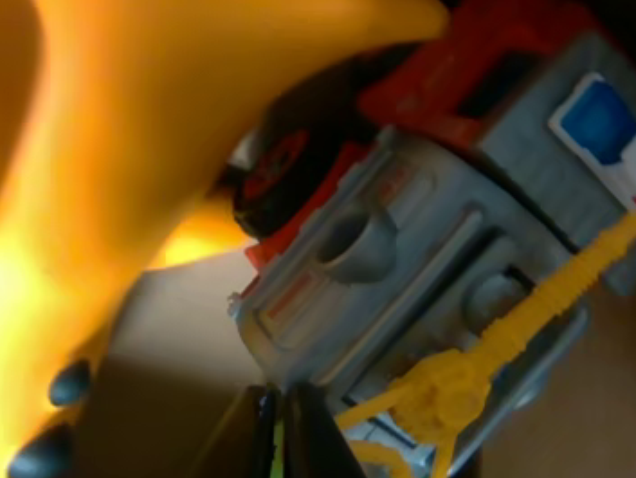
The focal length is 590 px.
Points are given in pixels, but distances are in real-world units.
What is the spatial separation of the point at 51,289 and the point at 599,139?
0.287ft

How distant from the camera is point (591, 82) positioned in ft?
0.302

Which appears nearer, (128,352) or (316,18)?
(316,18)

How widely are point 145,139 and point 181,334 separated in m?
0.094

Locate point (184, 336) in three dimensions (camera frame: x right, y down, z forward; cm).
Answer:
(-3.9, 2.8, 16.8)

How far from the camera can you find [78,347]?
0.096 metres

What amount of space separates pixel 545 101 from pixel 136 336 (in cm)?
12.4

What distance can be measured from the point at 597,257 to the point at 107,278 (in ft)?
0.251

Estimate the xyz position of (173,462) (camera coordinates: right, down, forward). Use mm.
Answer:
(-44, 68, 179)

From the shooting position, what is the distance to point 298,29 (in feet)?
0.290

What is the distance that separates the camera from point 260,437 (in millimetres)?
81

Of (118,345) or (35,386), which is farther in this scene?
(118,345)

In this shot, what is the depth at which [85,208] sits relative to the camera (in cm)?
8.4

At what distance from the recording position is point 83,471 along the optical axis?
0.174 meters

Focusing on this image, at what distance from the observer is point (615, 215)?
0.316 feet

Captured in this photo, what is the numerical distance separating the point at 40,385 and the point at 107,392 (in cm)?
7.6

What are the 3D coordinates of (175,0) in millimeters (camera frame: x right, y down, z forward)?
(-20, -34, 81)

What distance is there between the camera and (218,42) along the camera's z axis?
0.277 ft

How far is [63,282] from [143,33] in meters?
0.039

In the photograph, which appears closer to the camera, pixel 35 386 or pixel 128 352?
pixel 35 386

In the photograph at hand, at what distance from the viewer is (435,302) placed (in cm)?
9.1
